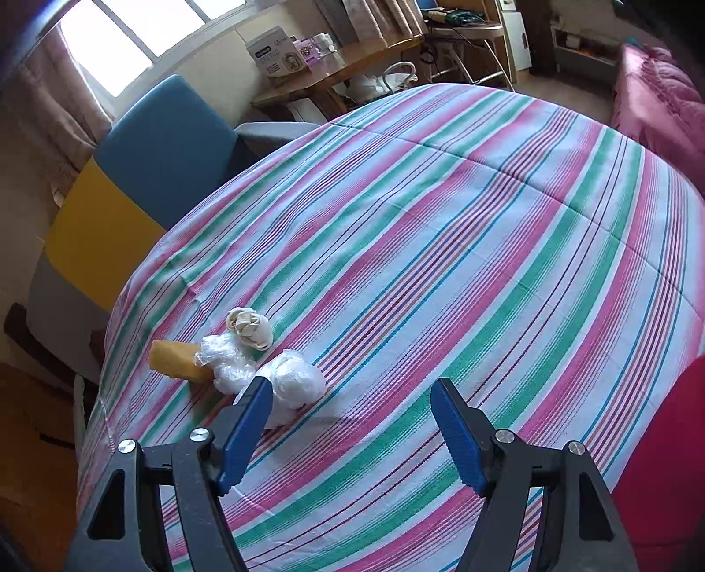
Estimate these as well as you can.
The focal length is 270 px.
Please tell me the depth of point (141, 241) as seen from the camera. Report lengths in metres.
0.653 metres
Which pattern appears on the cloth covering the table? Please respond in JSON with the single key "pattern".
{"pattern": "stripes"}
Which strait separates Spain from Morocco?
The Strait of Gibraltar
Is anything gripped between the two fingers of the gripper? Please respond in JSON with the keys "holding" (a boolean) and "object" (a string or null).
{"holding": false, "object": null}
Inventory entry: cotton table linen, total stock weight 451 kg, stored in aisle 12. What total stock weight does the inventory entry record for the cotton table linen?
451 kg
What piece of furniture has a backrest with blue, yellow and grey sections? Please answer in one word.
Chair
